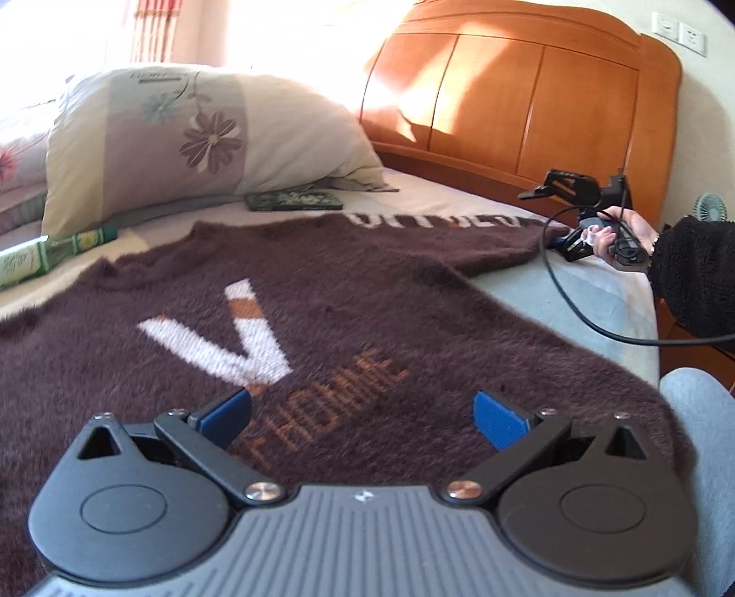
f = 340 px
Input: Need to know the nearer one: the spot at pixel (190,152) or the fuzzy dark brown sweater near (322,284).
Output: The fuzzy dark brown sweater near (322,284) is closest.
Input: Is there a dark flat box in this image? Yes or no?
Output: yes
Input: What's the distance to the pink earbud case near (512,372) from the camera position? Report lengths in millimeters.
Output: I'd need a view that shows the pink earbud case, and this one doesn't.
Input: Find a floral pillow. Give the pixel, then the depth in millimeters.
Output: (184,138), 415 millimeters
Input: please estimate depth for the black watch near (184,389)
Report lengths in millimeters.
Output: I don't see the black watch anywhere in the frame.
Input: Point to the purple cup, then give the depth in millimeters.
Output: I can't spot any purple cup.
